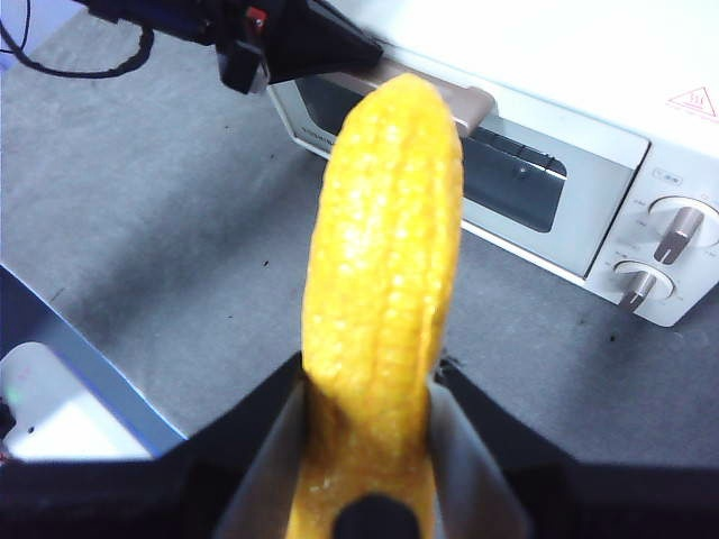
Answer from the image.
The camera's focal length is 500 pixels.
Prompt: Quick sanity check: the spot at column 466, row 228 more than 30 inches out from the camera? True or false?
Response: False.

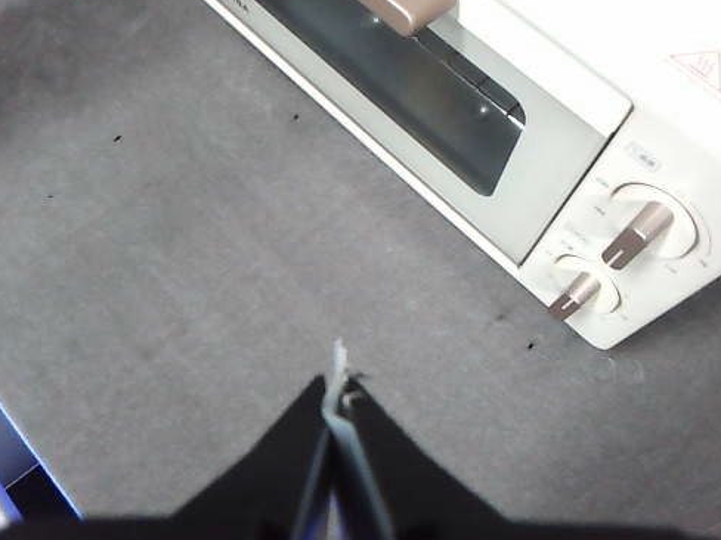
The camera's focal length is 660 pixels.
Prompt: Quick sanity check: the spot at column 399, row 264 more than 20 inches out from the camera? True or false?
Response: False.

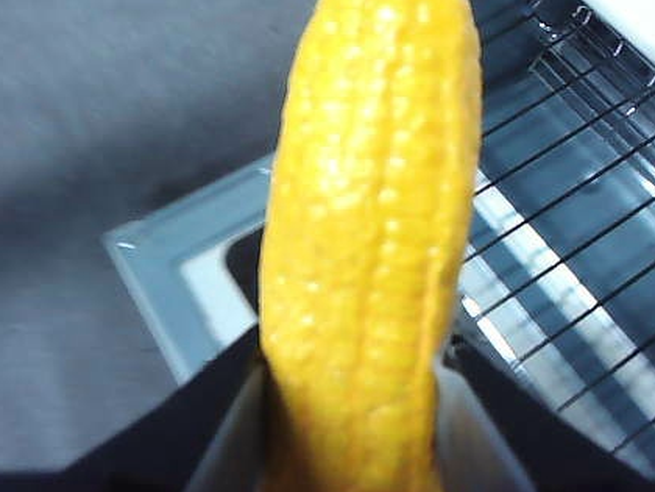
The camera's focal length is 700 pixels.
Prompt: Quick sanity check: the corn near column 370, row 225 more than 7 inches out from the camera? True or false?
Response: False.

